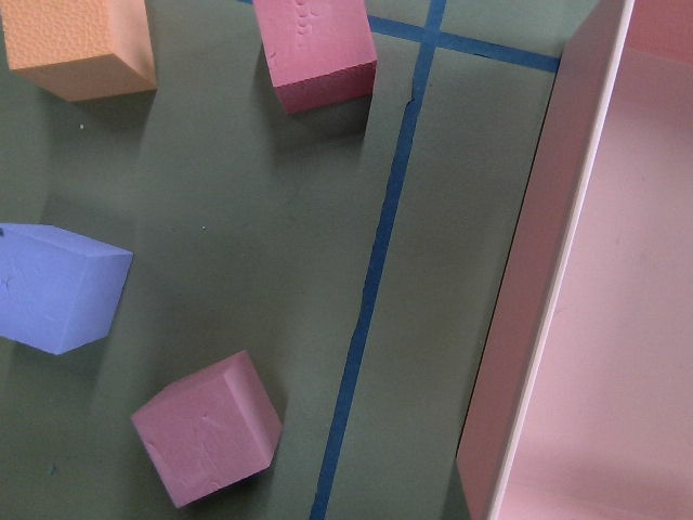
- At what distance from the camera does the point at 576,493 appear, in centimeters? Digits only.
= 33.9
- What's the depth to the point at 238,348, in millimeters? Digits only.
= 339
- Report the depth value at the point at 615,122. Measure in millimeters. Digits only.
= 331
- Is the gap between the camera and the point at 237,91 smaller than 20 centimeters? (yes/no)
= no
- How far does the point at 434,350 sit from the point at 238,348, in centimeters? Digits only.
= 13.3
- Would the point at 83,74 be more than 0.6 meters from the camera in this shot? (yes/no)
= no
